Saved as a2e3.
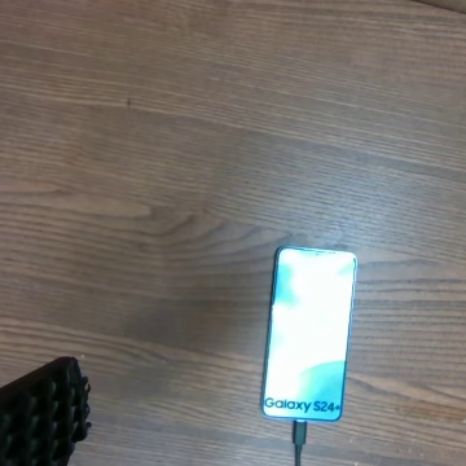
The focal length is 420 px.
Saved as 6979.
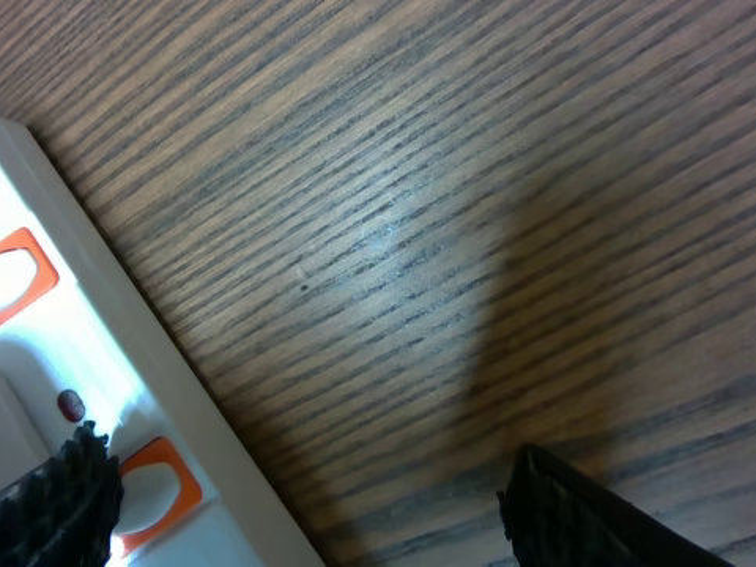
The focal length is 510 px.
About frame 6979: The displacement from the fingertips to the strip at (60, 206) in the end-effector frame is 6.1 cm left, 3.8 cm up and 4.2 cm forward.
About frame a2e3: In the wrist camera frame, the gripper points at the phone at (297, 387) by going down.
